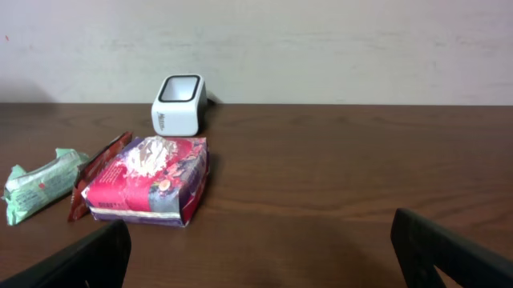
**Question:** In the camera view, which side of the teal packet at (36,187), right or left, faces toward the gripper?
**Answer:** right

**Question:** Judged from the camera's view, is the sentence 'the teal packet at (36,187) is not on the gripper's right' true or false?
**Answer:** true

